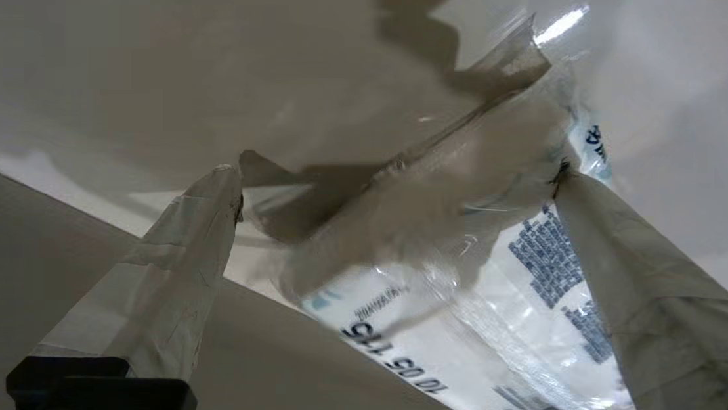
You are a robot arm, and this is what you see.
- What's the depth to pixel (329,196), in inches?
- 6.0 inches.
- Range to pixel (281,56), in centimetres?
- 12.1 centimetres.
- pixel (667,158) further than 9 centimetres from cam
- Yes.
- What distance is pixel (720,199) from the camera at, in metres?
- 0.166 metres.
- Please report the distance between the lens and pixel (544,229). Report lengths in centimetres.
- 13.6 centimetres.
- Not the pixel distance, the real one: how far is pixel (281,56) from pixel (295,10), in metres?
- 0.013 metres.
